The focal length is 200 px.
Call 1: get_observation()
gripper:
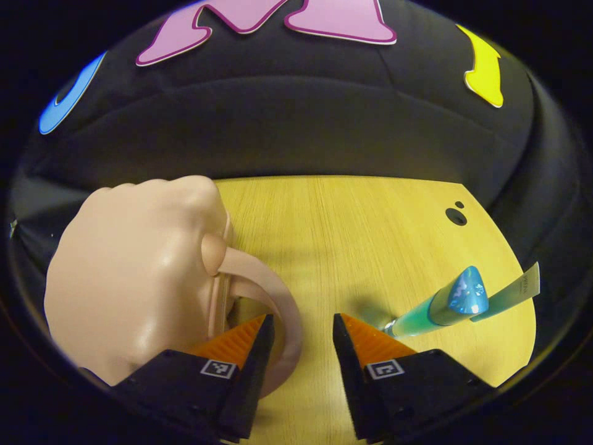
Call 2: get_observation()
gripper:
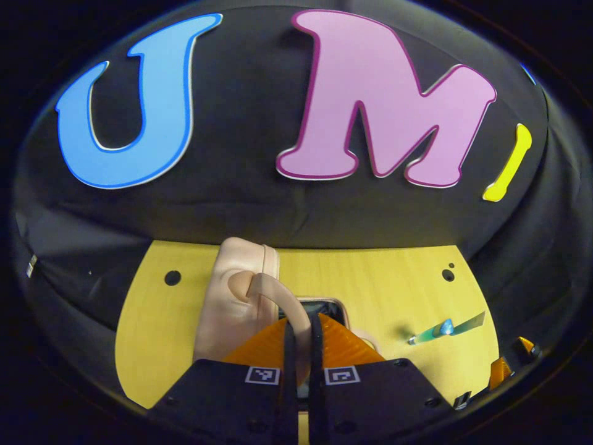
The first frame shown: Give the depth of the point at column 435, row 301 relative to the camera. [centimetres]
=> 10.4
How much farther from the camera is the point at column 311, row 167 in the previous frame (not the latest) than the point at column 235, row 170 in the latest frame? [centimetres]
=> 9.2
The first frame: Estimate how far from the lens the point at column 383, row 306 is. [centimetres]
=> 21.5
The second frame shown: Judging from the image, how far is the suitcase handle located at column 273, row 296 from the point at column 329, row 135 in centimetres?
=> 23.6
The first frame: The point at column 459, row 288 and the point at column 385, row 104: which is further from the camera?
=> point at column 385, row 104
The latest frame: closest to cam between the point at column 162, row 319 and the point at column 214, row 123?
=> point at column 214, row 123
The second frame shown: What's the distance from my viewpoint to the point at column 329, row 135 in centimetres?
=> 24.8
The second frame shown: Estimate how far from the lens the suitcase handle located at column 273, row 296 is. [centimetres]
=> 11.8
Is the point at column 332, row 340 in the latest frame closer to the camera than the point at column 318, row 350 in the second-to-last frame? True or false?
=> True
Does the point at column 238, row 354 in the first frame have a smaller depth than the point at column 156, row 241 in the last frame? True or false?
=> True
